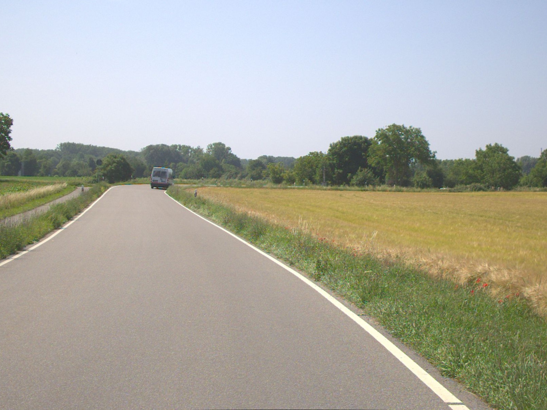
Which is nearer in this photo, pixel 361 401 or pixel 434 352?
pixel 361 401

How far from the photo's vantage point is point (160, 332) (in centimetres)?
1278

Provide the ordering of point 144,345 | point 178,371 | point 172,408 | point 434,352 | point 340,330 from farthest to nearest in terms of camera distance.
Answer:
1. point 340,330
2. point 144,345
3. point 434,352
4. point 178,371
5. point 172,408

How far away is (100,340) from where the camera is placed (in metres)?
12.0

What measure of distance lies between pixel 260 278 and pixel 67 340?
341 inches

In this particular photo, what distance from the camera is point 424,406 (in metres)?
8.44

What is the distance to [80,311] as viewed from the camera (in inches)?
599

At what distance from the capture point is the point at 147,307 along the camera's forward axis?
50.3ft

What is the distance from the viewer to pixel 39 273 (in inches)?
840

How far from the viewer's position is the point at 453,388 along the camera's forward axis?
30.3ft

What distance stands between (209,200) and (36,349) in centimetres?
5425

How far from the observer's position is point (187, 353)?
11143 mm

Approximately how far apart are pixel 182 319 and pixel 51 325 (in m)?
1.55

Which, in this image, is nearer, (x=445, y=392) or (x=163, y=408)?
(x=163, y=408)

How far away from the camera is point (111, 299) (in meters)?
16.5

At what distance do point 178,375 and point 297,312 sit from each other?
537 cm

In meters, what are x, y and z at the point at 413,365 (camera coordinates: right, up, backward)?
(1.25, -1.43, -10.47)

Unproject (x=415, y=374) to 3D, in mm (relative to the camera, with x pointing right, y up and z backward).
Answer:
(1202, -1425, -9920)

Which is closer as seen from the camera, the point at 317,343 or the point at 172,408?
the point at 172,408

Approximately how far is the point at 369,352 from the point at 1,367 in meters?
3.45

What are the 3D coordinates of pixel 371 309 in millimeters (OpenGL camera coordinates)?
(1236, -1311, -14796)

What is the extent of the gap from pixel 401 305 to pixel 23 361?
503 centimetres

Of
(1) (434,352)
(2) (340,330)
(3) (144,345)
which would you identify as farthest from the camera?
(2) (340,330)
